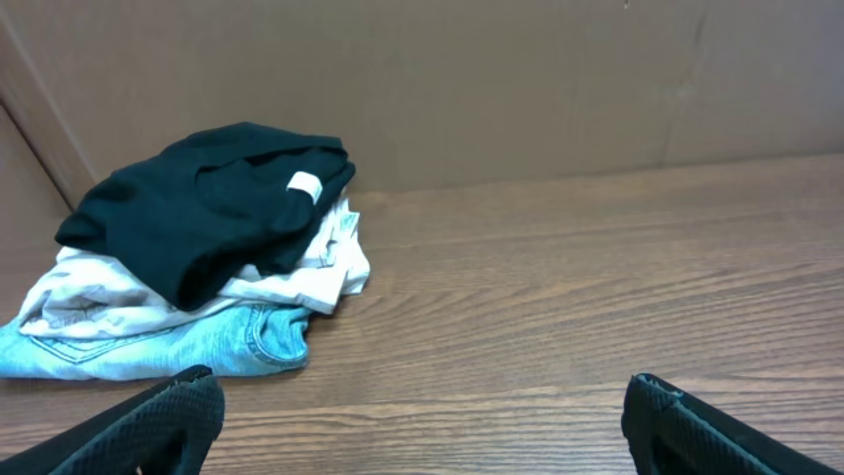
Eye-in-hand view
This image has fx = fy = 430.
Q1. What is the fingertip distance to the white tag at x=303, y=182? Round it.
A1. approx. 34 cm

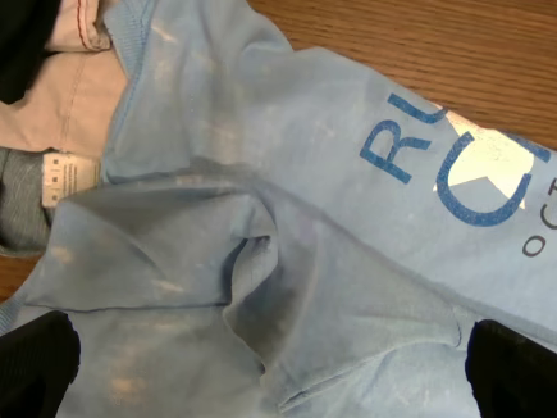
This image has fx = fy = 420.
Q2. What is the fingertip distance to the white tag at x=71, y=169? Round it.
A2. approx. 15 cm

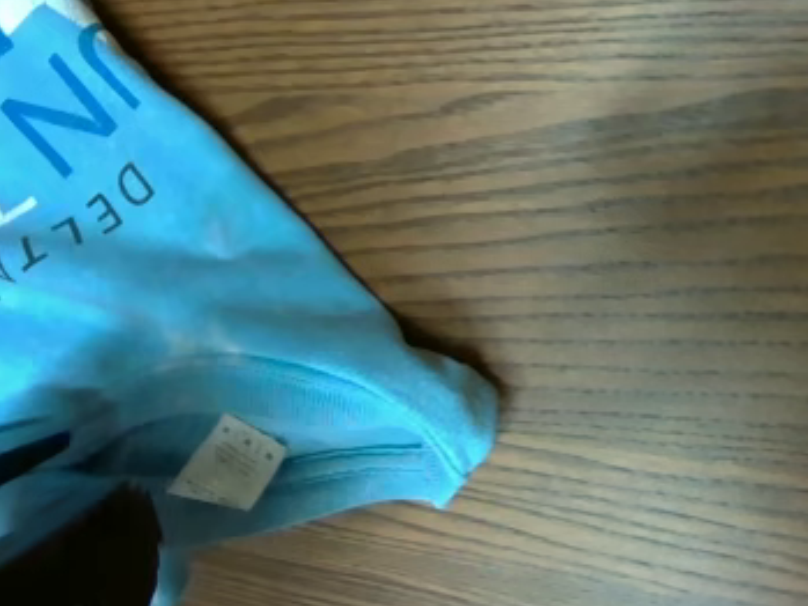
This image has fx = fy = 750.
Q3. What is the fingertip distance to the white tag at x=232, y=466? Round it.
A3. approx. 21 cm

